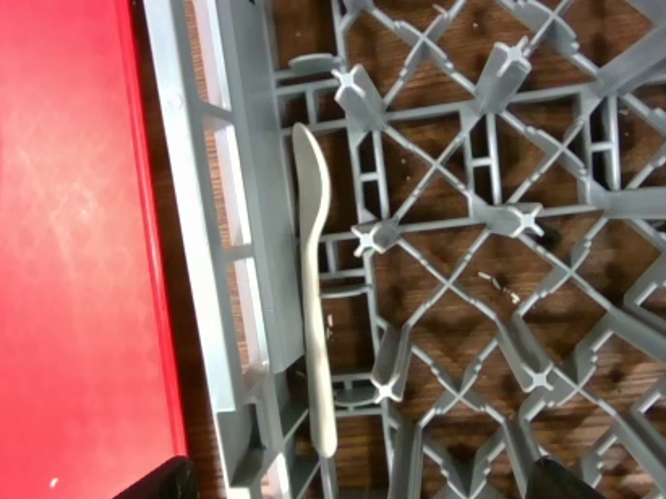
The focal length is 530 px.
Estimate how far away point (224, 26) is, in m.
0.206
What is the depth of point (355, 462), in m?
0.291
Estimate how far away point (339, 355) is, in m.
0.280
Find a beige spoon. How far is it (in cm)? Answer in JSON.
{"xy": [313, 292], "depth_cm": 25.3}
